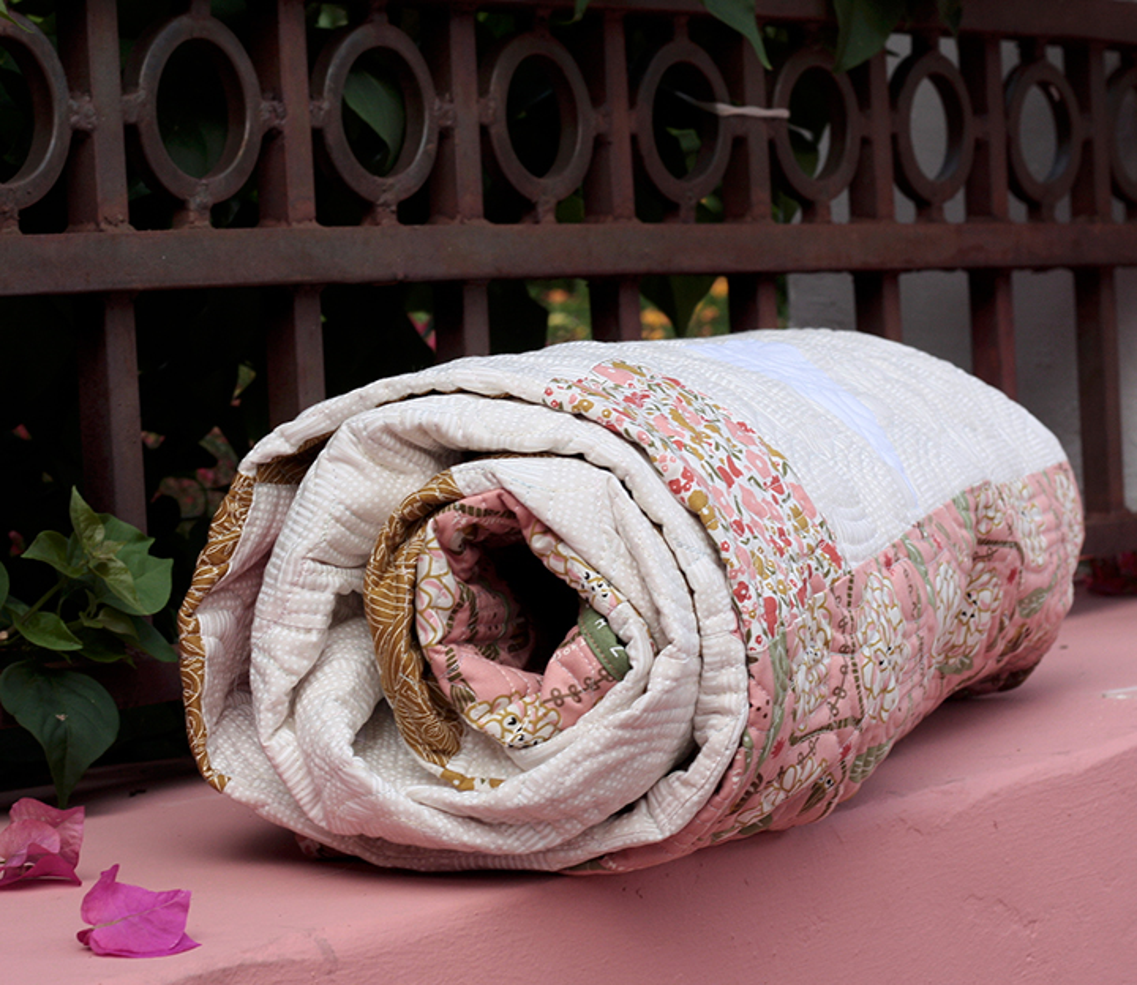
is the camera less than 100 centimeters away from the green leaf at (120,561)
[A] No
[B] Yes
B
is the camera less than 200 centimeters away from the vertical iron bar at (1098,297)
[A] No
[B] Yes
B
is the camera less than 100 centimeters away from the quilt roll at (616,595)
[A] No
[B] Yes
B
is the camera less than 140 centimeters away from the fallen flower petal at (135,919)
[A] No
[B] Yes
B
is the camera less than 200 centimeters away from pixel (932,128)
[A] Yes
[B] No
A
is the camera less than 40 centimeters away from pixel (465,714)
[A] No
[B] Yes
A
